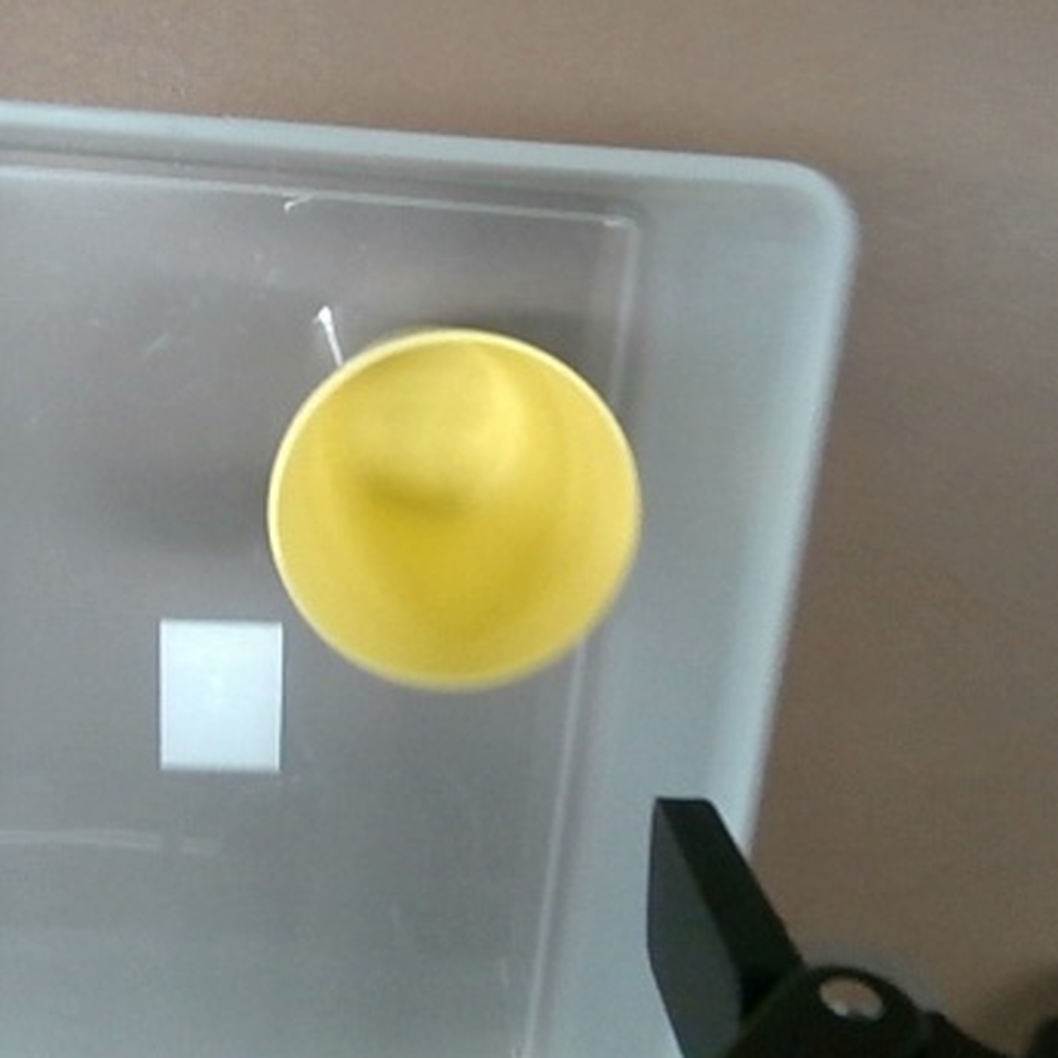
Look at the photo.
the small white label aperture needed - 3 cm
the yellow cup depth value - 32 cm
